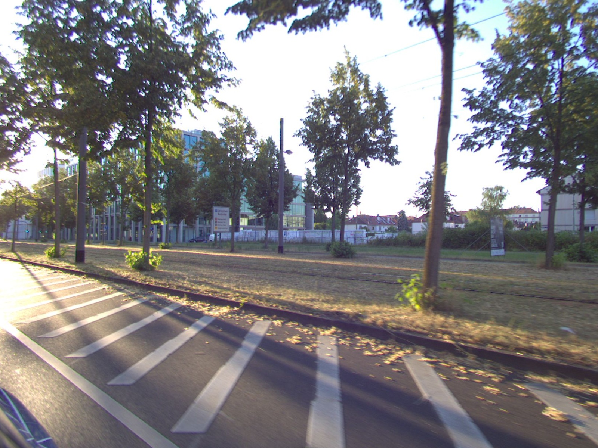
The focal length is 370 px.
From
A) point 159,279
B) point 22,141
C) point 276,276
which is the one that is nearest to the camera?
point 159,279

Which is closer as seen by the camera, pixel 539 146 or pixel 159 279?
pixel 159 279

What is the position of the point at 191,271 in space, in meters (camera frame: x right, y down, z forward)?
(-3.88, 1.69, 13.70)

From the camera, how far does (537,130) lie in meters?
13.7

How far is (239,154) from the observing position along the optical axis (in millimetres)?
26629

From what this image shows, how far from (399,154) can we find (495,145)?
5.81m

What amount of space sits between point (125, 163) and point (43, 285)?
32.7 metres

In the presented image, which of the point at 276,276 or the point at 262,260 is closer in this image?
the point at 276,276

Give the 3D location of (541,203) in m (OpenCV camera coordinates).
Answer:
(43.91, -3.59, 66.42)

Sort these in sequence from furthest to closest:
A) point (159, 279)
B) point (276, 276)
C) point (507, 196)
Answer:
point (507, 196) → point (276, 276) → point (159, 279)

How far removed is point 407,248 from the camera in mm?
41868

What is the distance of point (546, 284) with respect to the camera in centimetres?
930

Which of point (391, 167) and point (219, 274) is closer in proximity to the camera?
point (219, 274)

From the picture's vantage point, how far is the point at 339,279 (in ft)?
36.0

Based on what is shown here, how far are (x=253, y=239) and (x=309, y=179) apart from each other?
30.0m

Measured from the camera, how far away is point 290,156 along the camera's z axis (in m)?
25.1

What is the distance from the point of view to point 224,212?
45.4 m

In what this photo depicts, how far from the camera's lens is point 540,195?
218 ft

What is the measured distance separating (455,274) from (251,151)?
777 inches

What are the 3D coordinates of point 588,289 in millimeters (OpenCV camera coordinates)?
(6694, 1482, 8448)

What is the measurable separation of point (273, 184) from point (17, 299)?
32998mm

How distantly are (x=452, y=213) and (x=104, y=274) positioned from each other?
969 inches

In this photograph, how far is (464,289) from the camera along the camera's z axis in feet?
28.8
